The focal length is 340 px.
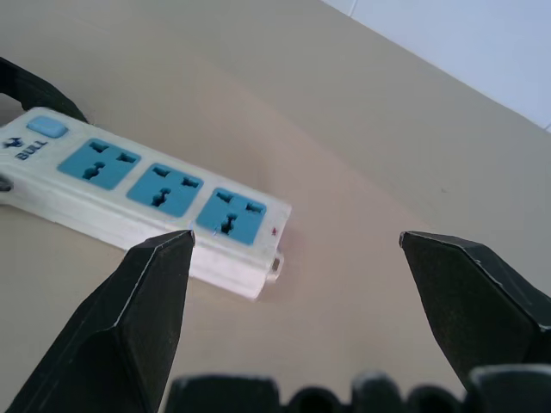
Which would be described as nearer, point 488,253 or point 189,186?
point 488,253

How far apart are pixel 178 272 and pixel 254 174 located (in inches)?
8.04

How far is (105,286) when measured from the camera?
6.5 cm

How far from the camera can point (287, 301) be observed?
0.218 meters

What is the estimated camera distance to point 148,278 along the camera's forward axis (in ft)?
0.222

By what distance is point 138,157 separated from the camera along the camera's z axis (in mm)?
218

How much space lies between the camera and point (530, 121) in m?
0.510

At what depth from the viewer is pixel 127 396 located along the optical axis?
6.2cm

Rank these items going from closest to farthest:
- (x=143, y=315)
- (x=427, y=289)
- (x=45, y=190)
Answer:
(x=143, y=315), (x=427, y=289), (x=45, y=190)

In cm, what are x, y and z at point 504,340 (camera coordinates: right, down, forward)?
(4.3, 2.5, 6.2)

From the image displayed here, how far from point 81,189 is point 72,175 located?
12 mm

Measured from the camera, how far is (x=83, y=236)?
21.2cm

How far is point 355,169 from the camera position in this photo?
0.332 metres

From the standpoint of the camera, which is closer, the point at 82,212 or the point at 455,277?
the point at 455,277

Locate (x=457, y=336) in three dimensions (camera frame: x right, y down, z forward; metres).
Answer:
(0.041, 0.029, 0.074)

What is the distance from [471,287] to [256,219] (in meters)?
0.150

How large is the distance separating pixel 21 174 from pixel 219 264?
0.398ft

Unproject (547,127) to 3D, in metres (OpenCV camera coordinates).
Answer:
(0.407, -0.117, 0.494)

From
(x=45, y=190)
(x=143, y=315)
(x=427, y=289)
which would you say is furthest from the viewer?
(x=45, y=190)

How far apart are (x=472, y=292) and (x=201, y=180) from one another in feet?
0.577

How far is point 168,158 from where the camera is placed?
0.223m

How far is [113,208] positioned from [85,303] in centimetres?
14.0

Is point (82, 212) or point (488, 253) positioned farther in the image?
point (82, 212)
